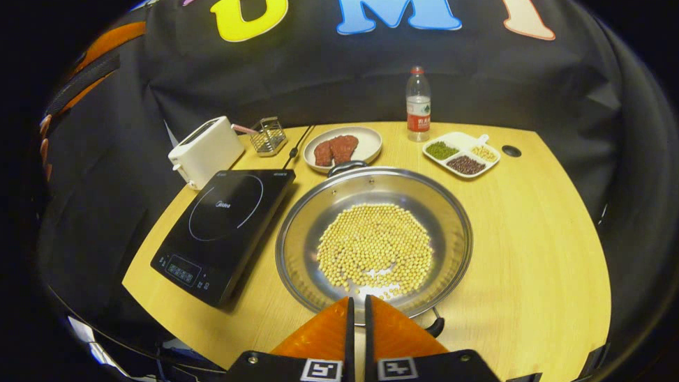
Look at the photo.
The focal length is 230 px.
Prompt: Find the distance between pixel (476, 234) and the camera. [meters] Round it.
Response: 0.31

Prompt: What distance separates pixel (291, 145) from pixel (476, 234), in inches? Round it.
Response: 23

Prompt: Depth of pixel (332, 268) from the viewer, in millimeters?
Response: 301

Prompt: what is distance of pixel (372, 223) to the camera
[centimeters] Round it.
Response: 34

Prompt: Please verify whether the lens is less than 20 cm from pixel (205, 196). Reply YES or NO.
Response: NO.

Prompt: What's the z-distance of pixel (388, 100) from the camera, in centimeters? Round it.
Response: 62

